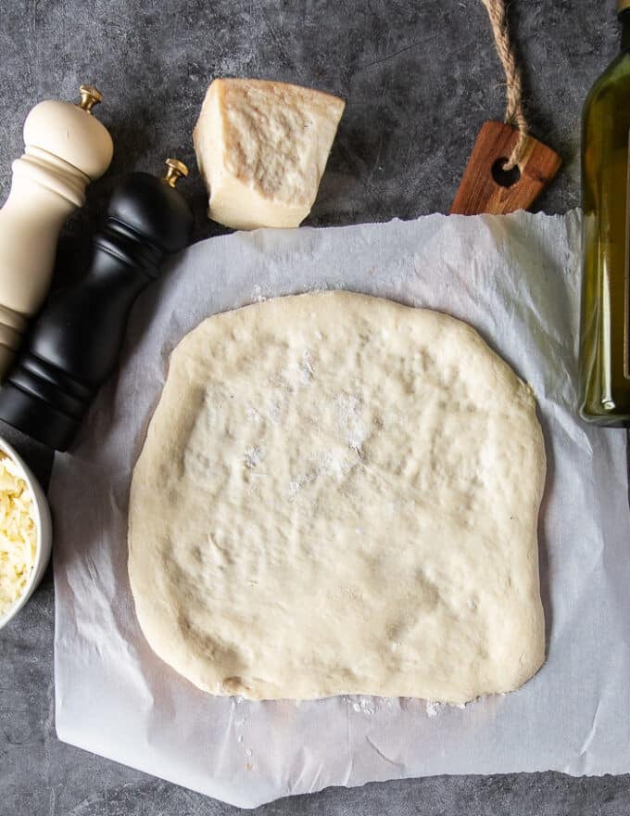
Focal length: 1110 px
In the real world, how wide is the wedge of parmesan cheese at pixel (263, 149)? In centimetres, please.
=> 9.5
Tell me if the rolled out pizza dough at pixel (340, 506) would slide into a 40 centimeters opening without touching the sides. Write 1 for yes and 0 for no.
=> 1
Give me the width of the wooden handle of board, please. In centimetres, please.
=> 5.8
